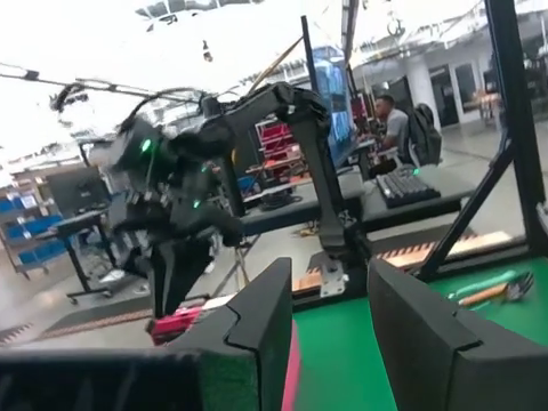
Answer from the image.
nearer to lens (point <462, 190> / point <355, 307>): Point <355, 307>
point <344, 126> to point <377, 232> depth separation: 21.6 centimeters
depth margin point <371, 66> over point <244, 125>: 437.6 centimeters
